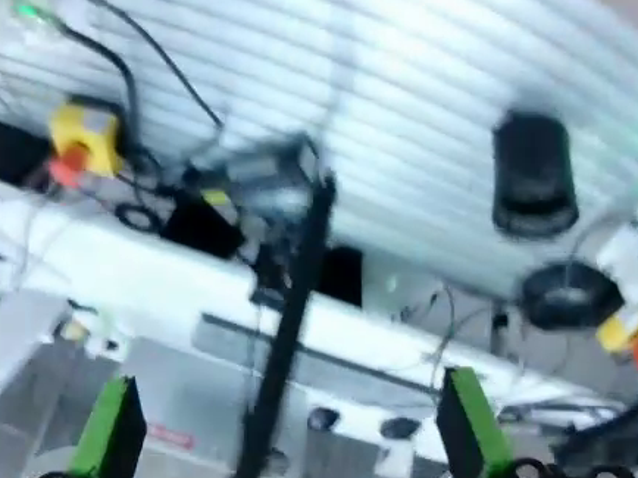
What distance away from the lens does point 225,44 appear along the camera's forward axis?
488 mm

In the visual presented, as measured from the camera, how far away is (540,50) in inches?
16.74

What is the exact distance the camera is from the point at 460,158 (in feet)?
1.804

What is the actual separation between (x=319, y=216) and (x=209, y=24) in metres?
0.211

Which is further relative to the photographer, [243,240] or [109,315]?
[109,315]

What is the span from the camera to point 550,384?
0.703m

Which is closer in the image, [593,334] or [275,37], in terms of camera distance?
[275,37]

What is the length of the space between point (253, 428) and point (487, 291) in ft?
1.500

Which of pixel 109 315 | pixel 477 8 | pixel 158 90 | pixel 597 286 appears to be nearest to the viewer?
pixel 477 8

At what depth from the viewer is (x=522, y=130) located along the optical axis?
1.580 ft

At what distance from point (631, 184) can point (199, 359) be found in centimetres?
71.6

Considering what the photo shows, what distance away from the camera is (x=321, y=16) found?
44.6 centimetres

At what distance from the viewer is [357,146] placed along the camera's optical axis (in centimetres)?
57.0

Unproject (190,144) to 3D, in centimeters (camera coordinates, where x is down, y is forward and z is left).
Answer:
(-11.2, 61.3, 15.1)

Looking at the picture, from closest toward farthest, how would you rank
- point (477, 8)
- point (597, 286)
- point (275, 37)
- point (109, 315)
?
point (477, 8) < point (275, 37) < point (597, 286) < point (109, 315)

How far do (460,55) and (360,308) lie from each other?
1.166 ft

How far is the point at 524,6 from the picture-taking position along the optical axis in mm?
396

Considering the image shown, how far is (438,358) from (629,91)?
419mm

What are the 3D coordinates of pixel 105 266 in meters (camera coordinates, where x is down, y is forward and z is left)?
(0.038, 0.705, 0.297)

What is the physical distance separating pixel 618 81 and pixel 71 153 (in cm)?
57.8

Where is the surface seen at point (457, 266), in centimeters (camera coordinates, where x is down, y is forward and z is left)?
(3.6, 68.6, -18.2)

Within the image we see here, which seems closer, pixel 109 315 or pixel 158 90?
pixel 158 90

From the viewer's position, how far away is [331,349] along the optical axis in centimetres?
73.1
